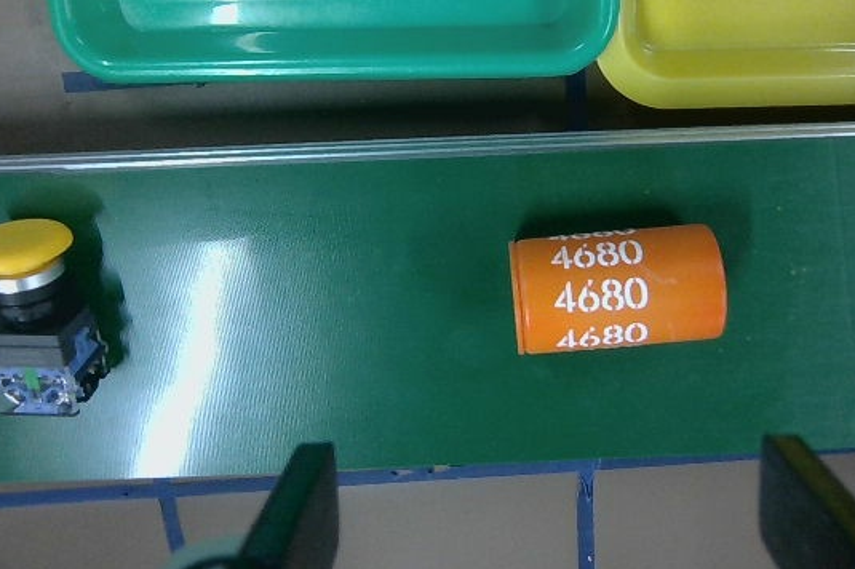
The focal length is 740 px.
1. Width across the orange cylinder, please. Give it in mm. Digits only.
46
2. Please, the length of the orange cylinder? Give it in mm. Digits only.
82
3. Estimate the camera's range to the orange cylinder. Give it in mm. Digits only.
286
